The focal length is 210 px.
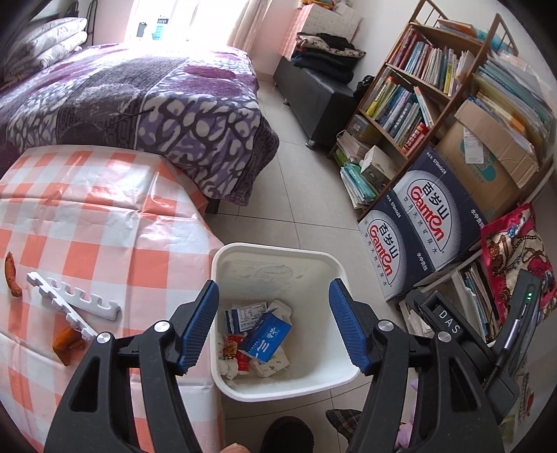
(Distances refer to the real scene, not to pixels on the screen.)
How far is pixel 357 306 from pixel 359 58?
6.193ft

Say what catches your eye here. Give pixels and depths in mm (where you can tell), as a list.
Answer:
- white trash bin (324, 259): 367 mm
- wooden bookshelf (410, 94): 646 mm
- blue carton (266, 336): 407 mm
- checkered table (104, 222): 246 mm
- purple-covered bed (156, 101): 351 mm
- white foam strip (75, 301)

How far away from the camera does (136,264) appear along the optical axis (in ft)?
0.784

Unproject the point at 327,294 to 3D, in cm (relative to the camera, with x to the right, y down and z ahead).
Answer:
(9.7, 11.6, 37.4)

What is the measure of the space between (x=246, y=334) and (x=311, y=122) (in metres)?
1.099

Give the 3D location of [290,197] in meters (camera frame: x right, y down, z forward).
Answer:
(0.063, -0.132, 0.845)

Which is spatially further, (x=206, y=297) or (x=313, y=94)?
(x=313, y=94)

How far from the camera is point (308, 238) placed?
74.8 centimetres

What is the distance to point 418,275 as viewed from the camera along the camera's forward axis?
0.575 metres

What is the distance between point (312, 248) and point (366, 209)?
0.335 metres

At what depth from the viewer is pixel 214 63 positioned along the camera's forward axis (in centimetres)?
64.3

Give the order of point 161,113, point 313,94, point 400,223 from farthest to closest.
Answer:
point 313,94
point 400,223
point 161,113

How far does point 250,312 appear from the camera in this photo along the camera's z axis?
1.471 feet

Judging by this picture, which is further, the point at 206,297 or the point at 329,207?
the point at 329,207

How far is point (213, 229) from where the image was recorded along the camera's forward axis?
630 mm

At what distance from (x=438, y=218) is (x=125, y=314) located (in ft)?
2.581

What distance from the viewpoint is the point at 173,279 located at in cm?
24.8

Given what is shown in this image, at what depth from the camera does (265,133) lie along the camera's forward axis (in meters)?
0.489
